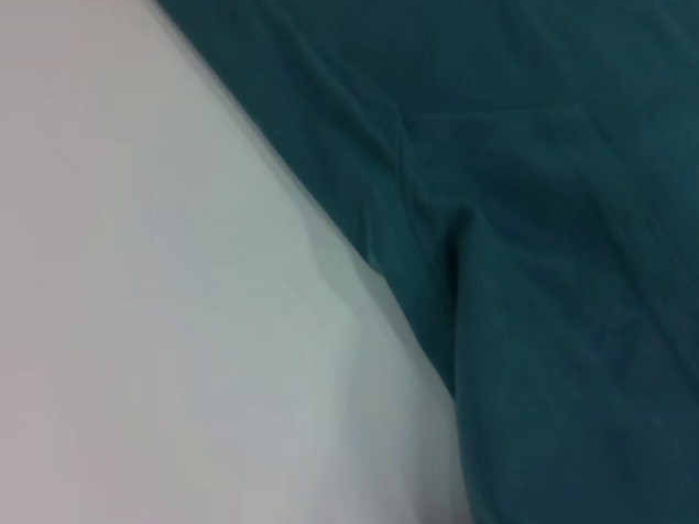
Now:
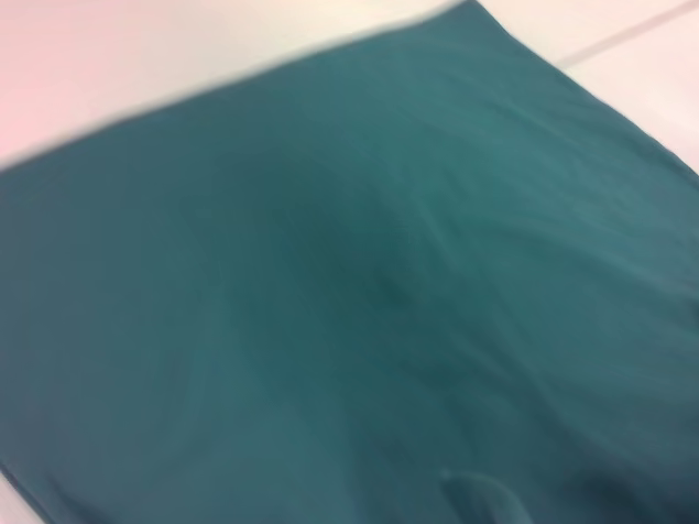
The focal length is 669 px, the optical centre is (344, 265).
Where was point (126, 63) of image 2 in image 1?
out of view
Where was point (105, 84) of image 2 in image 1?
out of view
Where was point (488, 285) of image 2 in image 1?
out of view
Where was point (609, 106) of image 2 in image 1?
out of view
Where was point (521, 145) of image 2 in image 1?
out of view
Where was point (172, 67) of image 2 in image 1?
out of view
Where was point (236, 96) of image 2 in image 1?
out of view
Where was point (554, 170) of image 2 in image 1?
out of view
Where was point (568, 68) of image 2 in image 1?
out of view
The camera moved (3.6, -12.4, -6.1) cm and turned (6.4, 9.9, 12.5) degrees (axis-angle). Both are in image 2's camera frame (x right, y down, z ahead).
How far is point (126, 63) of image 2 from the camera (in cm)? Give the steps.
Same point in image 1: out of view, so can't triangulate
Depth by eye ≈ 51.0 cm
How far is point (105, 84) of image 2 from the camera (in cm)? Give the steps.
Same point in image 1: out of view, so can't triangulate
Depth by eye ≈ 49.3 cm
